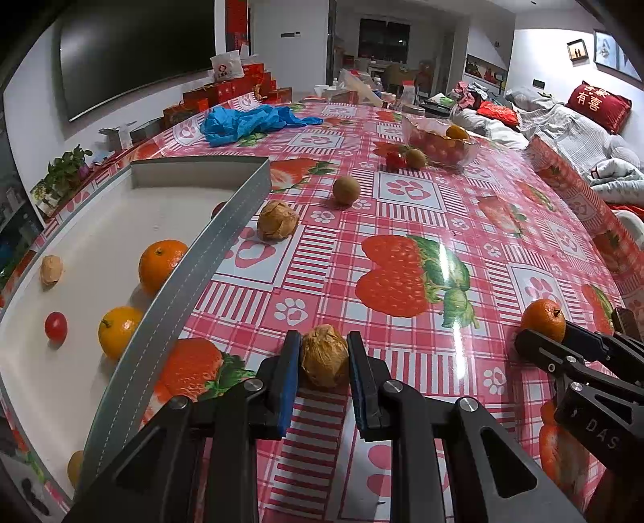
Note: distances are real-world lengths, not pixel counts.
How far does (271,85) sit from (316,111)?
2.609 m

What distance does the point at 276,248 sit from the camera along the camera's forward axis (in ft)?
0.584

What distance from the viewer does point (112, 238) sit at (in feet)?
0.581

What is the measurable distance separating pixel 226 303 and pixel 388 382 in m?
0.107

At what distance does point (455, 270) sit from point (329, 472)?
15.8 cm

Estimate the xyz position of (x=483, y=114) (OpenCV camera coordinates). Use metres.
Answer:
(1.440, -1.457, 1.547)

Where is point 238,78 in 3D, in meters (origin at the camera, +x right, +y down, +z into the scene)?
(-0.773, -1.762, 1.605)

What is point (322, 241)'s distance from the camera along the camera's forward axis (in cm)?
18.3

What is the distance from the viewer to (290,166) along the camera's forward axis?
0.883 feet

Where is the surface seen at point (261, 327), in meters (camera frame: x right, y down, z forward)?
(-0.035, 0.030, 0.135)

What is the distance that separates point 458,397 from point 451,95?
281.0 centimetres

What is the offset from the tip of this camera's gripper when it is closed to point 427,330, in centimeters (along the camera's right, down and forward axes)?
(6.2, -0.2, 0.6)

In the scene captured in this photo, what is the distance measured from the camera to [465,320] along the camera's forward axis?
14.1 cm

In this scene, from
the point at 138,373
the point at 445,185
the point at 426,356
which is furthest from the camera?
the point at 445,185

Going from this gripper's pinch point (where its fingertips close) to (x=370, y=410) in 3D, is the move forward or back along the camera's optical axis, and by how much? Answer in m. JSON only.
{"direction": "back", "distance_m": 0.061}

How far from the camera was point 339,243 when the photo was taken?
18.2cm

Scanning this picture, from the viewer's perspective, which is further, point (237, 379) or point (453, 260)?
point (453, 260)

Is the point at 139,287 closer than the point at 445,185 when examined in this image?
Yes

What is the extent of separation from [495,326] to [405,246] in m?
0.091

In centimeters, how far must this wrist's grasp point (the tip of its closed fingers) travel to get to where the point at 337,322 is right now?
1.4

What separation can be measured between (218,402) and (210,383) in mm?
47

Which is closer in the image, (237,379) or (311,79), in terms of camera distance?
(237,379)

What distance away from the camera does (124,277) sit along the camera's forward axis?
0.485 feet

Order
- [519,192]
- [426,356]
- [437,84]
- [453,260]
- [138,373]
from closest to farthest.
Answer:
[138,373] < [426,356] < [453,260] < [519,192] < [437,84]

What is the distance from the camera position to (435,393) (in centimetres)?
11.1

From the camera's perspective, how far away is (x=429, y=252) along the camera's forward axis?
0.181 m

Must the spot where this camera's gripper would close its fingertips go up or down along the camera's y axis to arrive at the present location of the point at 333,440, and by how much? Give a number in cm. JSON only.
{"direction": "down", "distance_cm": 4.2}
